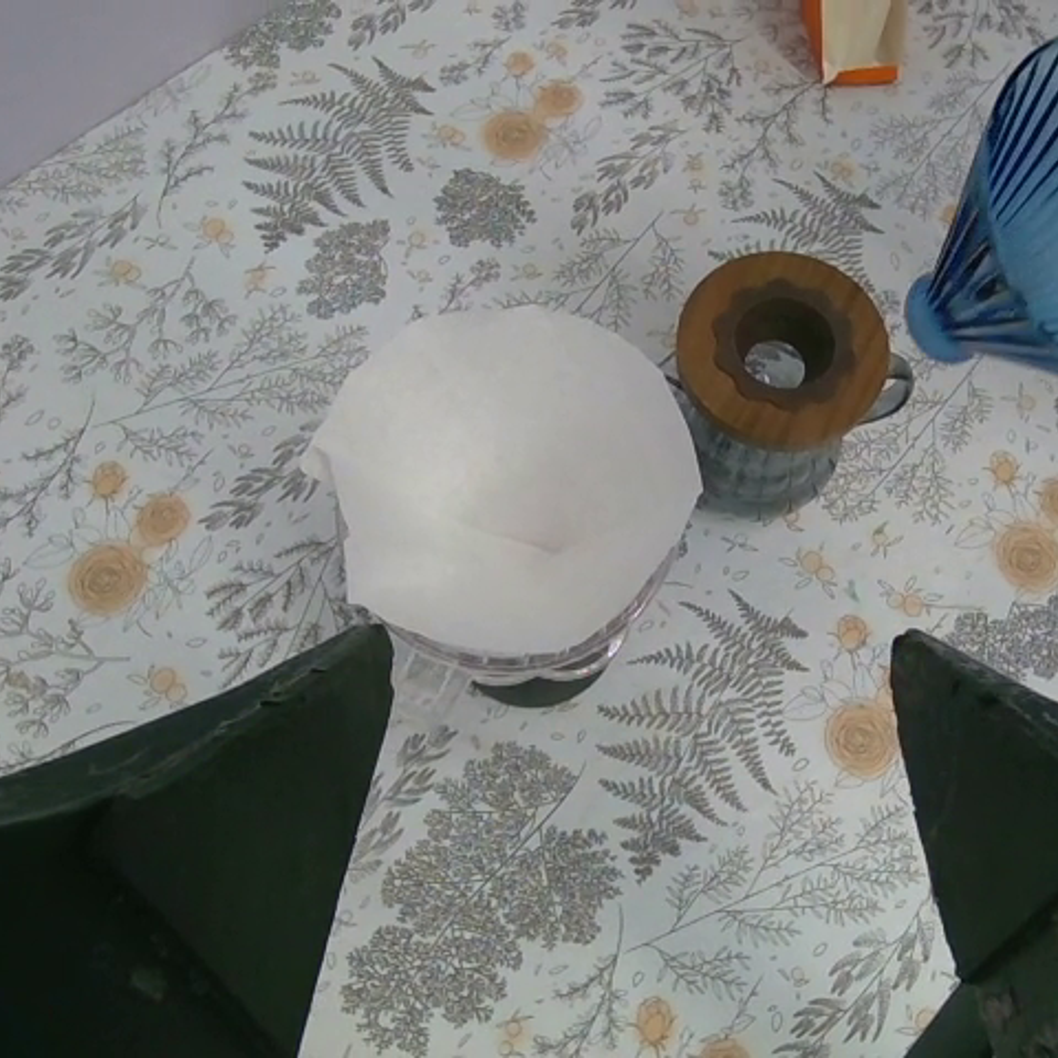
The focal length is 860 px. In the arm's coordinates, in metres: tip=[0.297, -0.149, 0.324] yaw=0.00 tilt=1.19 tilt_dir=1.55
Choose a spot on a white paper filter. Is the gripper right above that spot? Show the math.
White paper filter: at (508, 463)
Going straight down, the gripper lands at: (604, 765)
Gap right in the image ≈ -0.035 m
Gap up in the image ≈ 0.074 m
Image right, in the arm's axes = (cos(yaw), sin(yaw)) = (cos(0.00), sin(0.00)) = (1.000, 0.000)
Image up, in the arm's axes = (-sin(yaw), cos(yaw)) = (0.000, 1.000)
Move = gap right × image right + gap up × image up = -0.035 × (1.000, 0.000) + 0.074 × (0.000, 1.000) = (-0.035, 0.074) m
New position = tip + move = (0.297, -0.149) + (-0.035, 0.074) = (0.262, -0.075) m
Length of the move = √((-0.035)² + 0.074²) = 0.082 m
Lined up (within 0.02 m)? 0.082 ≥ 0.02, so no
